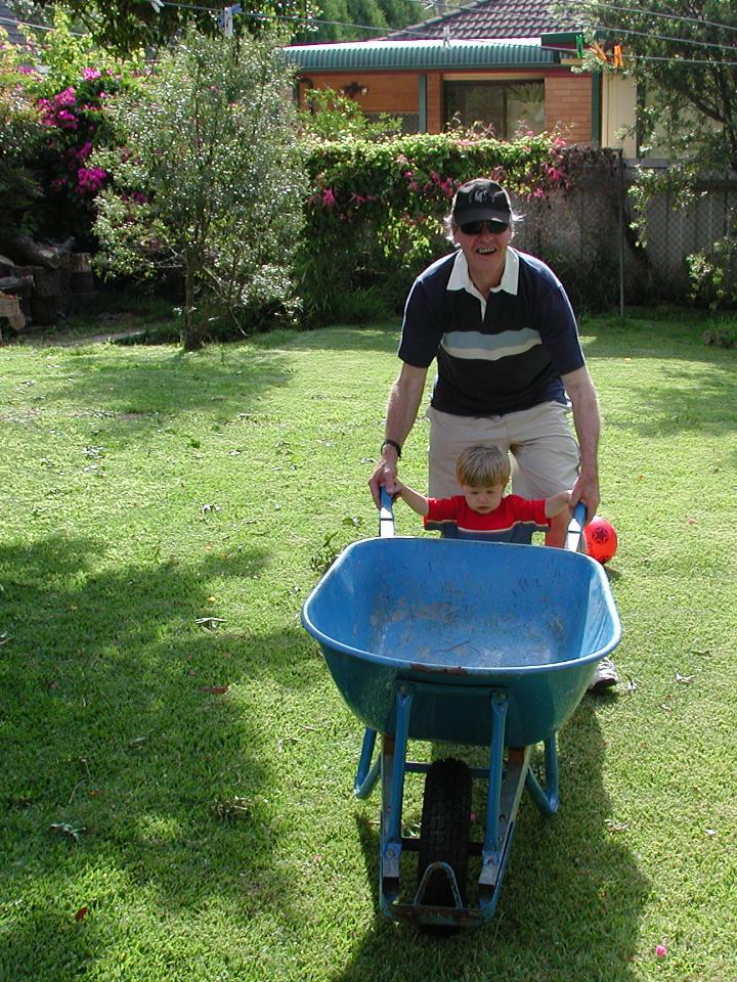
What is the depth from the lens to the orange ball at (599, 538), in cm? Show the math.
Edges: (601, 517), (601, 564)
Real size across the view ≈ 21.1 cm
Size in pixels = 564 - 517 = 47 px
Focal length ≈ 1180 px
Depth = focal length * real size / size in pixels = 1180 * 21.1 / 47 = 529.7 cm
